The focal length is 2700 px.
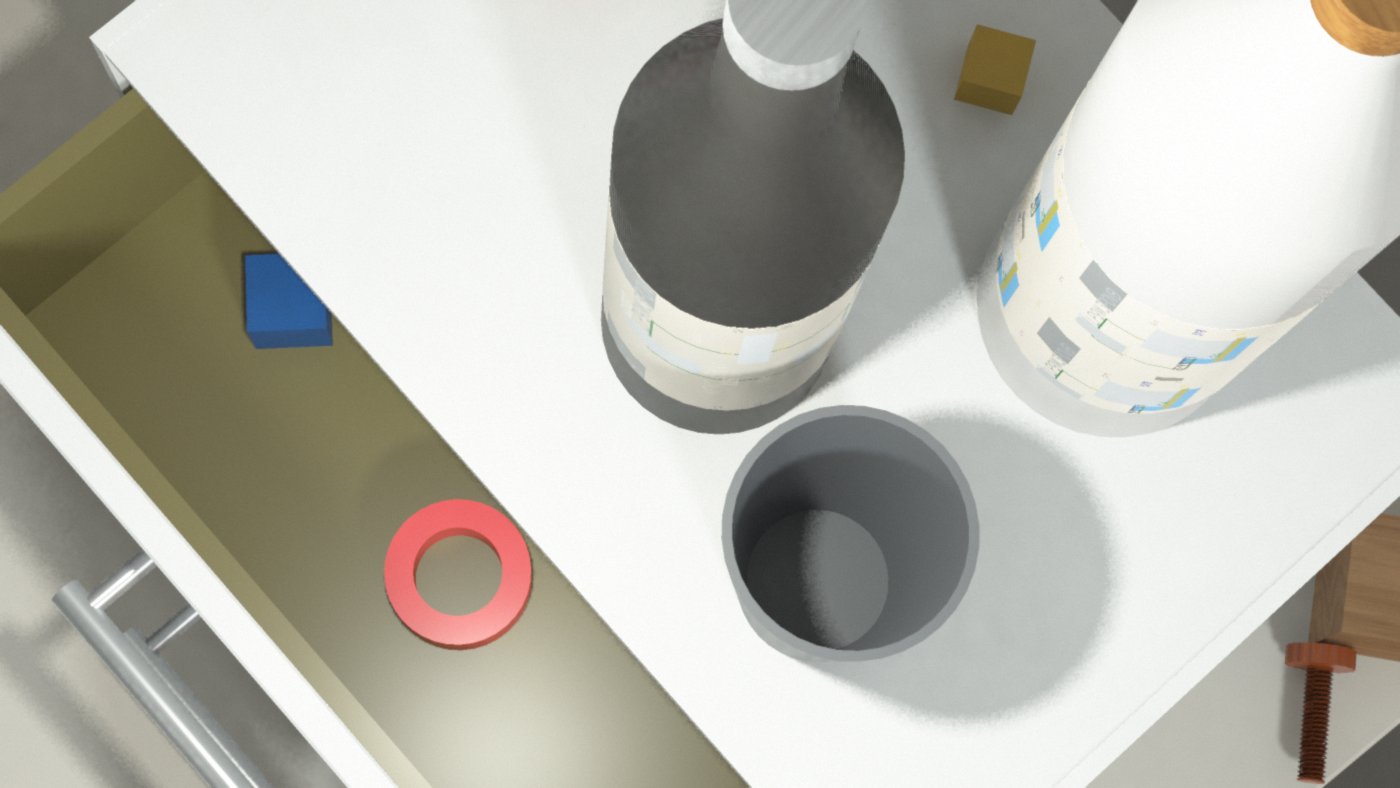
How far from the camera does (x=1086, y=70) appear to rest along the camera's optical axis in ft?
2.963

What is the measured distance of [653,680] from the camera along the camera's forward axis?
38.70 inches

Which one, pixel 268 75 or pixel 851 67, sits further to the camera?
pixel 268 75

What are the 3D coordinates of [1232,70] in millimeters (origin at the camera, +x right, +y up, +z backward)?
(123, 75, -625)

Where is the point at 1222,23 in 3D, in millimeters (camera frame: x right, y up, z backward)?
(121, 86, -627)

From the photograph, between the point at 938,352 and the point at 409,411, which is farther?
the point at 409,411

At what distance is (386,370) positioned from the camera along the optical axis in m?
0.870

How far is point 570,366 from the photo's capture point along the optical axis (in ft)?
2.867

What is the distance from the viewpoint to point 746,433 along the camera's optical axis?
872 mm

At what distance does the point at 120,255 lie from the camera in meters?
1.005

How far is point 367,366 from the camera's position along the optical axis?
100.1 centimetres

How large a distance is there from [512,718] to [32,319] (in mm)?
231

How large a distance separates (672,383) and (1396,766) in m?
1.091

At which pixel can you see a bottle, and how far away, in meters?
[745, 210], 0.662 meters

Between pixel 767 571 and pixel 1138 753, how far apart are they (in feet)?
1.073

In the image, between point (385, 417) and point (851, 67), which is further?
point (385, 417)

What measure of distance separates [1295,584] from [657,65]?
0.308m

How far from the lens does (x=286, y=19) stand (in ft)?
2.929
